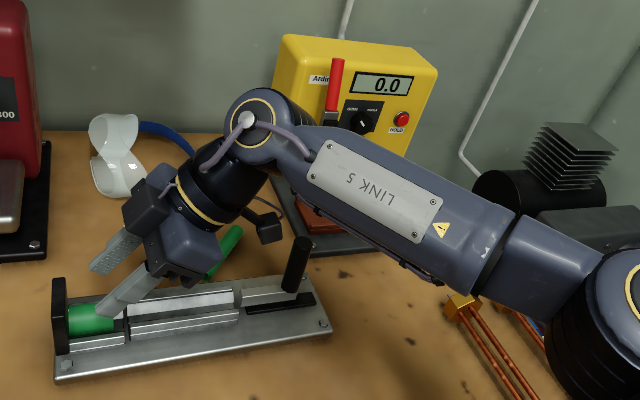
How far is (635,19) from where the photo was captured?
1.10 m

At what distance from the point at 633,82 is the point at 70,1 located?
3.987ft

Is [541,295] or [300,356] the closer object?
[541,295]

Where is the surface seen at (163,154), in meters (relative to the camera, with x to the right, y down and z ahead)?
(-0.257, -0.075, 0.800)

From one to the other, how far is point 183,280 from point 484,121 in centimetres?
90.3

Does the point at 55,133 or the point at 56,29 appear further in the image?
the point at 55,133

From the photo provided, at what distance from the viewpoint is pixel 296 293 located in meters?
0.58

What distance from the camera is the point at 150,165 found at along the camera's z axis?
770 mm

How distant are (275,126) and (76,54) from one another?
0.50 m

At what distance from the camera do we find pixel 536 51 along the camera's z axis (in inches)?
41.69

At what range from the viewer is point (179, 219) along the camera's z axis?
423 millimetres

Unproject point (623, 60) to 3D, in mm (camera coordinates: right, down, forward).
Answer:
(734, -337, 1180)

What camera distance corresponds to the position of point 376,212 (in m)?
0.36

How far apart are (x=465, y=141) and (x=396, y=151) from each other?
32.4 centimetres

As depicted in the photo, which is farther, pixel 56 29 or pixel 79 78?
pixel 79 78

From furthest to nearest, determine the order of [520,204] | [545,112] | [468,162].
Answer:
[545,112]
[468,162]
[520,204]

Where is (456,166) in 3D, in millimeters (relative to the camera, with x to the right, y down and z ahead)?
(340, -83, 1215)

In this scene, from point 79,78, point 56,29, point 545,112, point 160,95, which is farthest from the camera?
point 545,112

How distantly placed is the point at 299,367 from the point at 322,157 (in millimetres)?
286

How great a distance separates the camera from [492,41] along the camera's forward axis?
997 millimetres

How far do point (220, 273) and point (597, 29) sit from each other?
0.99 m

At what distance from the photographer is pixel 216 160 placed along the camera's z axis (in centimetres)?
39.8

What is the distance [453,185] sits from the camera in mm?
357
